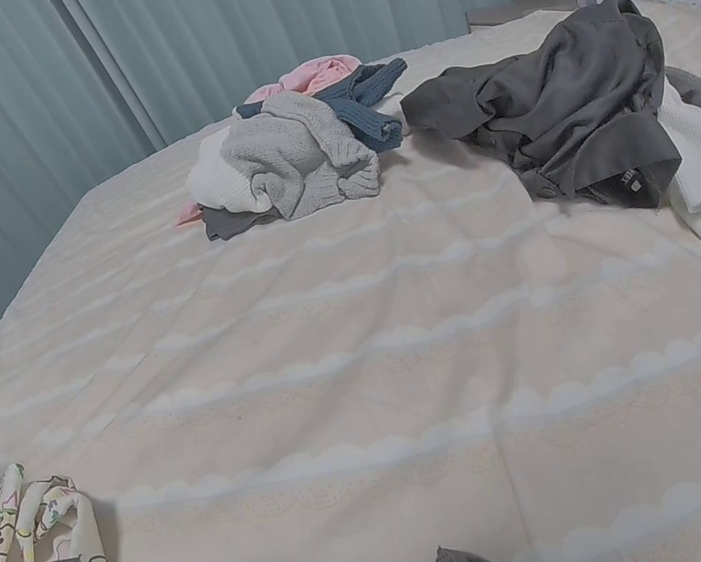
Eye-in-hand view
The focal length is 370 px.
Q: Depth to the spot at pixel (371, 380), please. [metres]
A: around 0.237 m
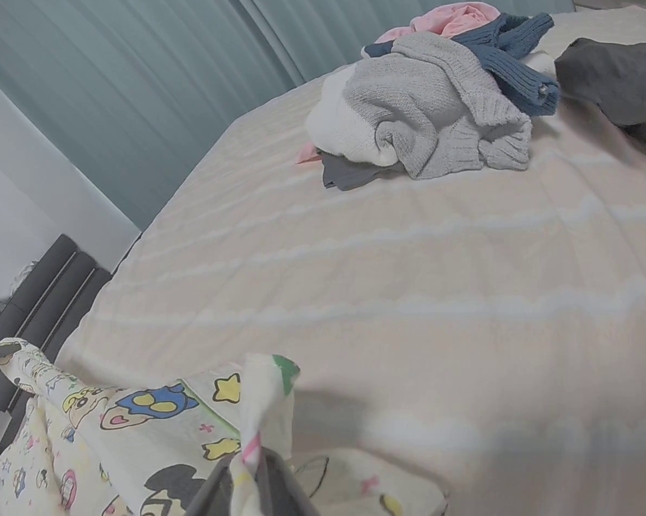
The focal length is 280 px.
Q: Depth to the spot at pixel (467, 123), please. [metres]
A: around 0.272 m
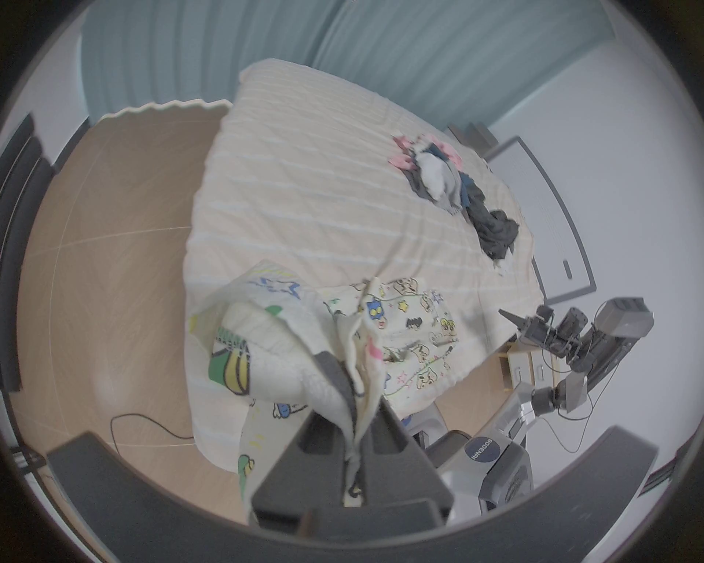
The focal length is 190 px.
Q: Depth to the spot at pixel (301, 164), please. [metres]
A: around 0.403 m
